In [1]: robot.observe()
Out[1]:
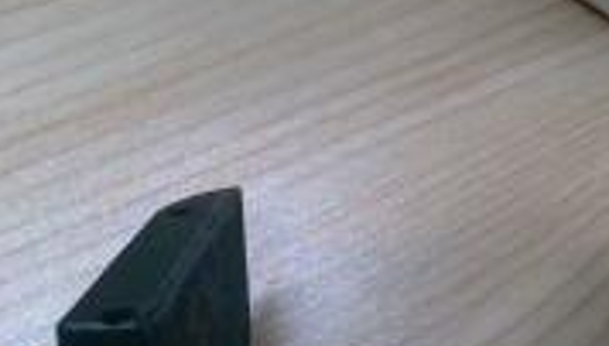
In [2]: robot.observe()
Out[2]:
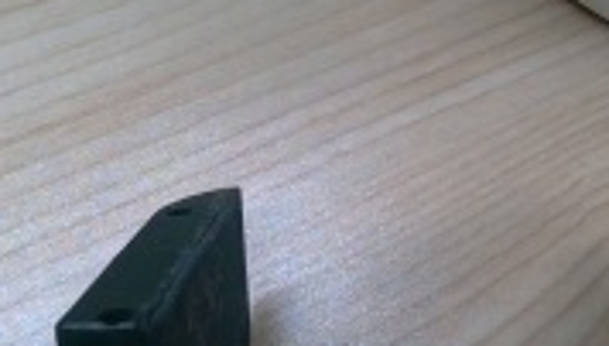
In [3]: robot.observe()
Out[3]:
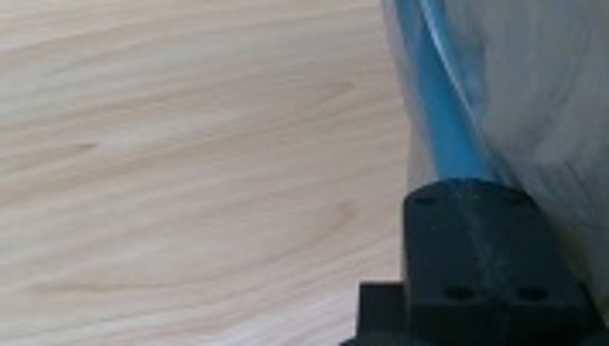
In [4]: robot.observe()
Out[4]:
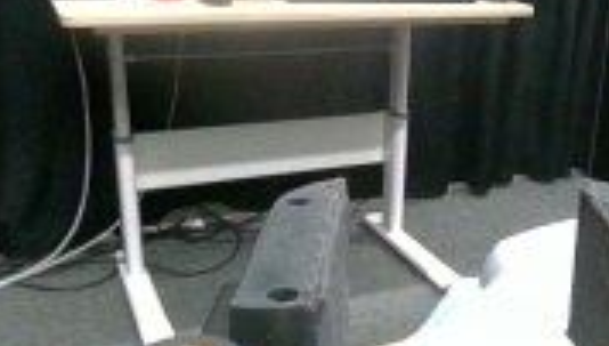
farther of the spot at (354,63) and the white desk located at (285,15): the spot at (354,63)
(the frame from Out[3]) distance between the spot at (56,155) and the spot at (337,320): 115 mm
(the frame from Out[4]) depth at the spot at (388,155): 2060 mm
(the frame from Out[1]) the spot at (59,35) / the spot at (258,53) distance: 37 mm
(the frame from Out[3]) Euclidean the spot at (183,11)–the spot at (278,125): 82 mm
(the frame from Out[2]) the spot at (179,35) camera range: 139 mm
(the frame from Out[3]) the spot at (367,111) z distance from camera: 279 mm
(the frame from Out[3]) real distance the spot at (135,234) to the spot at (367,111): 97 mm
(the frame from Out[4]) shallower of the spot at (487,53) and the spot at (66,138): the spot at (66,138)
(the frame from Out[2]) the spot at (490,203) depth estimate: 115 mm
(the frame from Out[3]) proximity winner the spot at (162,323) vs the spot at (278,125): the spot at (162,323)
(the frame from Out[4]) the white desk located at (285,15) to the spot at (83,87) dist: 662 mm
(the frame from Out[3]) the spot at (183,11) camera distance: 324 mm
